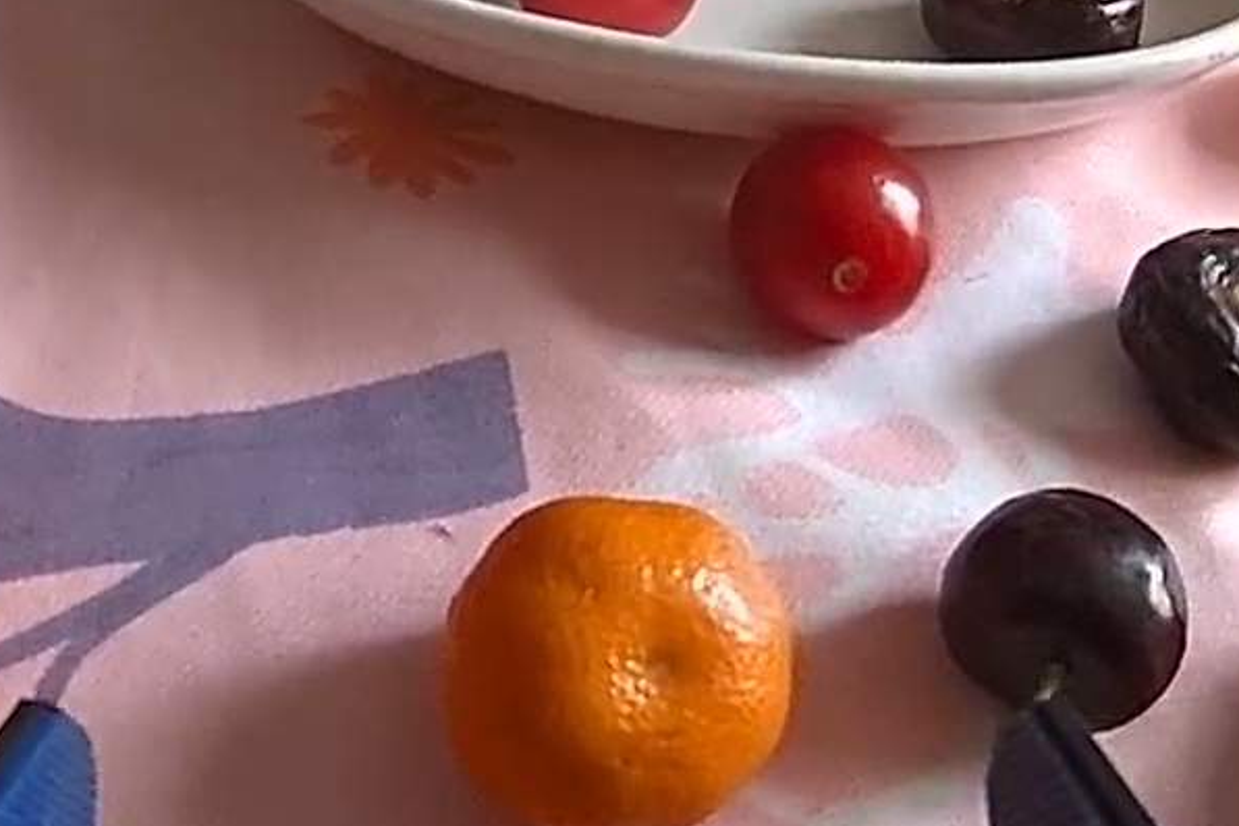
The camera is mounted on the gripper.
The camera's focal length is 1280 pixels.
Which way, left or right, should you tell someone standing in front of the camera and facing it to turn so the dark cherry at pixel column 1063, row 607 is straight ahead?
left
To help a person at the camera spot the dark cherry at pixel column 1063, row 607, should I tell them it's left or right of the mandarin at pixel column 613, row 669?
right
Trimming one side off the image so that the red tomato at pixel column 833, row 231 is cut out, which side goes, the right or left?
right
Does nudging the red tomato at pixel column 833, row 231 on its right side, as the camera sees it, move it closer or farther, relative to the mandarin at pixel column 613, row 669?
closer
